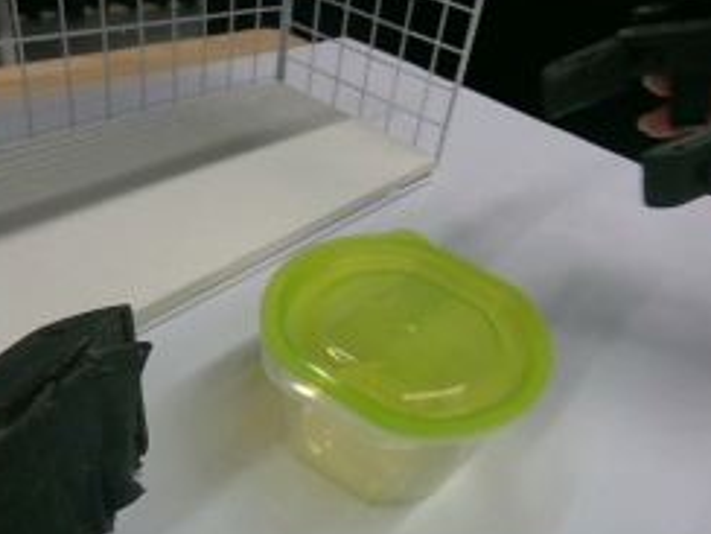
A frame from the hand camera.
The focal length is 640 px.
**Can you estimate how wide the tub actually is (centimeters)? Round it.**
10 centimeters, roughly.

